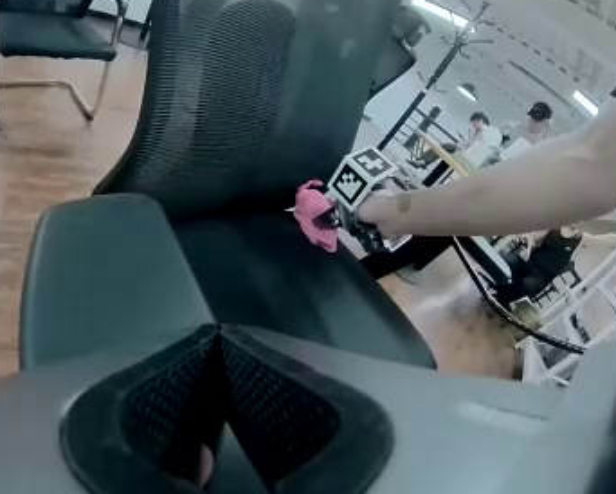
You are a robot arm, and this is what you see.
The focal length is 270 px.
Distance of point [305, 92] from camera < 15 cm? no
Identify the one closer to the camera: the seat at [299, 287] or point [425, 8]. That's the seat at [299, 287].
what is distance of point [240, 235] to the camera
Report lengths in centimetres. 43.2 cm, roughly.
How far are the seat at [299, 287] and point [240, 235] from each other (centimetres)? The distance is about 12.5 cm.
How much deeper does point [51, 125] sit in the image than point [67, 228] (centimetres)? By about 64.8 cm.
